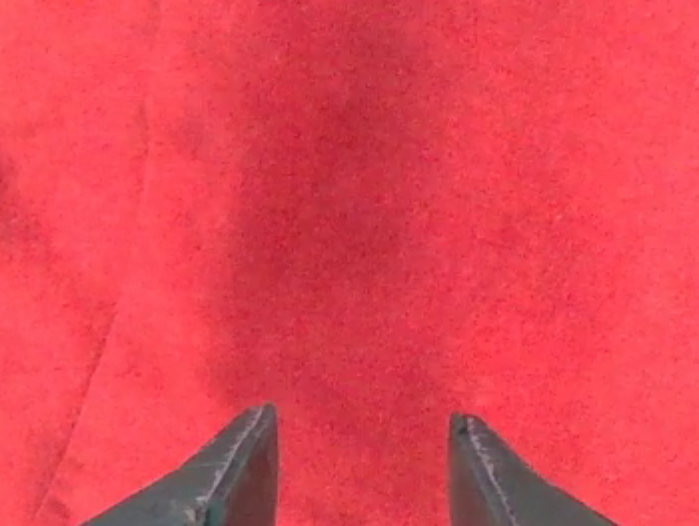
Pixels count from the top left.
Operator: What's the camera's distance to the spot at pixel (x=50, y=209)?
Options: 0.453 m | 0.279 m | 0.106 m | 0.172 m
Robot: 0.172 m
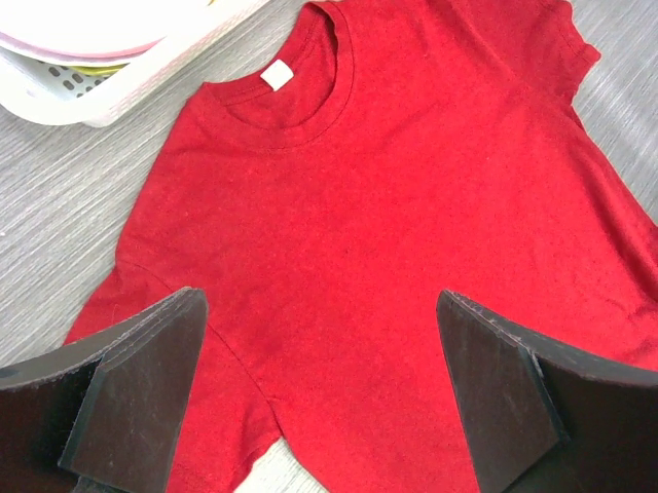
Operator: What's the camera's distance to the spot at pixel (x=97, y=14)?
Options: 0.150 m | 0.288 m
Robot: 0.288 m
